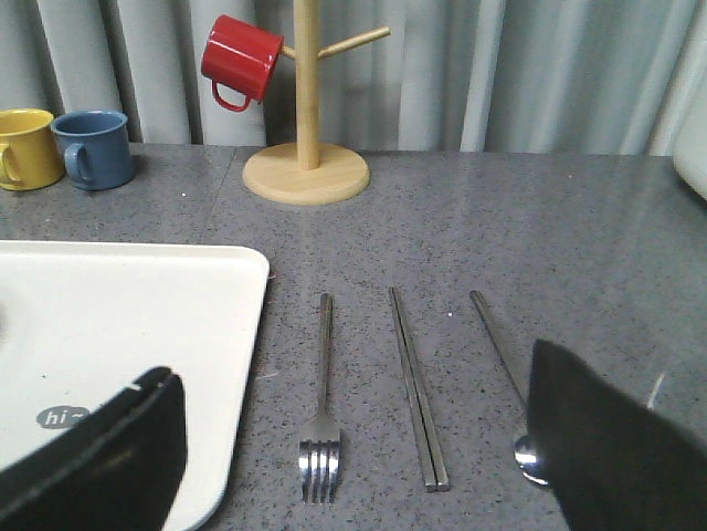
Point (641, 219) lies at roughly 58.6 centimetres from the camera.
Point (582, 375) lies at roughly 10.1 centimetres from the camera.
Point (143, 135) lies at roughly 70.8 centimetres from the camera.
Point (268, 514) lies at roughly 30.0 centimetres from the camera.
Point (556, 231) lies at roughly 55.9 centimetres from the camera.
